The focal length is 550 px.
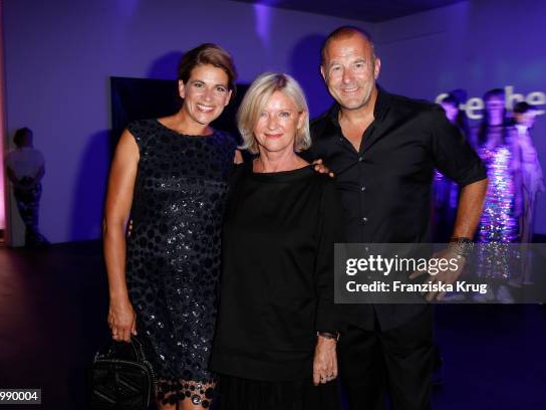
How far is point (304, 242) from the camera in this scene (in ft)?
5.65

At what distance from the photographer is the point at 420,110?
2058mm

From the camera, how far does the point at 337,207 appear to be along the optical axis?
5.80ft

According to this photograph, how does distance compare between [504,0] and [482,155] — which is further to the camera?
[504,0]

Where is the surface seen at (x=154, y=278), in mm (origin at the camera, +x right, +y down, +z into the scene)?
(-423, 262, 1961)

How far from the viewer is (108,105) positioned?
327 inches

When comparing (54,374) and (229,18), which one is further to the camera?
(229,18)

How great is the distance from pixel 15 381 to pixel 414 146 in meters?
2.76

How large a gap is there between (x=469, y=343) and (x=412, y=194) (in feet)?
7.88

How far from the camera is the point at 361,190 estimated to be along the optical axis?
2.01m

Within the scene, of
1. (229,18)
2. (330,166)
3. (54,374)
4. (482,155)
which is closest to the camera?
(330,166)

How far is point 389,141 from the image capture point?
2.02m

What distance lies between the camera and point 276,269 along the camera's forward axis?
1.73 metres

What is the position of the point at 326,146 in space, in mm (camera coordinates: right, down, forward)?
(204, -223, 2088)

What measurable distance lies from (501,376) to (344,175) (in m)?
2.11

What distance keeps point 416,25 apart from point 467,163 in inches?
338

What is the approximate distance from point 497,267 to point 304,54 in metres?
6.55

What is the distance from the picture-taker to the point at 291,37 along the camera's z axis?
10.0 m

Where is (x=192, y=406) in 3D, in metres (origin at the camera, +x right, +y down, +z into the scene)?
(-0.29, 0.72, 1.98)

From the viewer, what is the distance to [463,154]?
6.82 ft

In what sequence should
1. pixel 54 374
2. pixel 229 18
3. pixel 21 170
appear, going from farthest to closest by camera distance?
pixel 229 18 → pixel 21 170 → pixel 54 374

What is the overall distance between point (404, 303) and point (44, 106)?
7.17 metres
